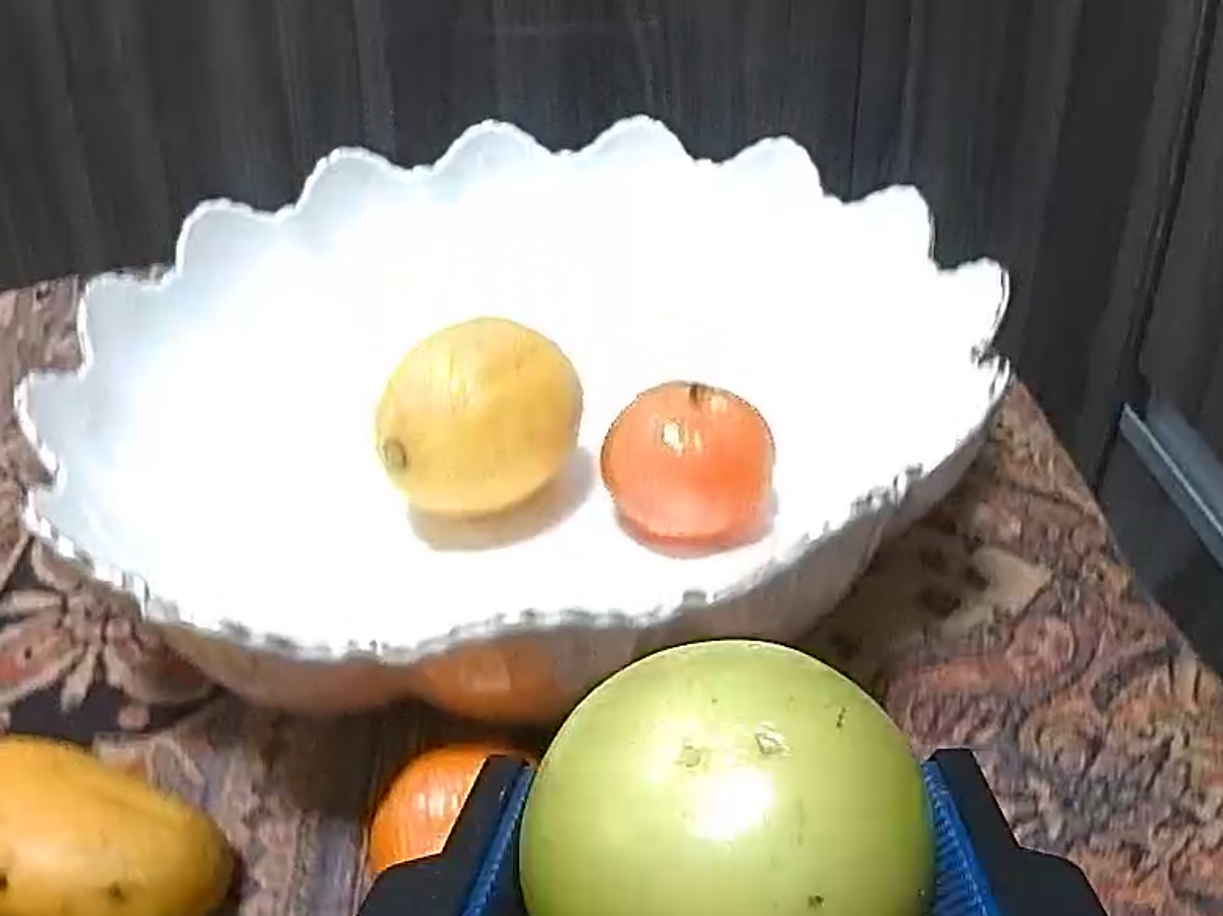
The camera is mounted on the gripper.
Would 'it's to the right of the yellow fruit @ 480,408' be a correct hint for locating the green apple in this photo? yes
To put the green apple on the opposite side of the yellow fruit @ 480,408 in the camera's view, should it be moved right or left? left
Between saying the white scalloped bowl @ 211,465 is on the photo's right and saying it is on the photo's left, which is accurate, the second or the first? the second
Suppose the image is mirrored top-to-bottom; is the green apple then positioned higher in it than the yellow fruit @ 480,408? yes
